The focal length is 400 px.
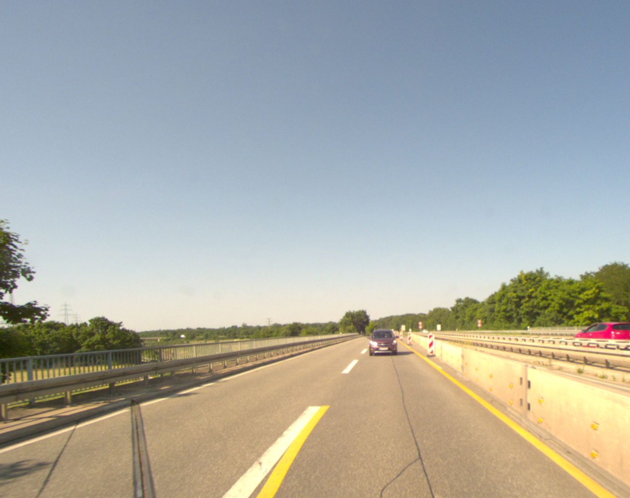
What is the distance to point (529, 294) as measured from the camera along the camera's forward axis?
192 feet

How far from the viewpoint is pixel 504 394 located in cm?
640

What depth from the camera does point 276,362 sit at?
19774mm

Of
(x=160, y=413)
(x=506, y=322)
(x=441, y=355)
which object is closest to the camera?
(x=160, y=413)

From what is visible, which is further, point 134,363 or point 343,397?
point 134,363

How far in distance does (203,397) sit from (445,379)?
698 cm

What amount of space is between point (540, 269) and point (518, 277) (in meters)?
3.81

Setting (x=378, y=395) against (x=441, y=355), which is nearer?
(x=378, y=395)

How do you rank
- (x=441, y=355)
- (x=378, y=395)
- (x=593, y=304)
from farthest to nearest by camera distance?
(x=593, y=304), (x=441, y=355), (x=378, y=395)

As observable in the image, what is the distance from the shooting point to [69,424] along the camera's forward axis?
738 cm

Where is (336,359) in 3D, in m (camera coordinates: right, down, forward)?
(1.21, 5.83, 20.58)

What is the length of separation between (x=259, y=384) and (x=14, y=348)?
665 centimetres

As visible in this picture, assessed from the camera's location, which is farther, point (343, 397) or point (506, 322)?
point (506, 322)

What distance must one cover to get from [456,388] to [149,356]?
9376 mm

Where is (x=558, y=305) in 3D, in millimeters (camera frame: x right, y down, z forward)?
(35372, 7651, 52237)

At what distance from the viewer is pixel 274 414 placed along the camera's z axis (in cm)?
769

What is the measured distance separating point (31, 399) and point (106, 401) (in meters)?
2.40

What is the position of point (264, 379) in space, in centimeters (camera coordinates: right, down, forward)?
(-164, 440, 1341)

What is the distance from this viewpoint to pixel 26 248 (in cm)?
1246

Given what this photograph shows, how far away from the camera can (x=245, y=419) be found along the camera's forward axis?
24.4 feet

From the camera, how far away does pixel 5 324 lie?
11.7m

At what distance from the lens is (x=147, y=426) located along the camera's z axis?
7.18 m

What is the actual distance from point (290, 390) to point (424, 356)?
1300 cm
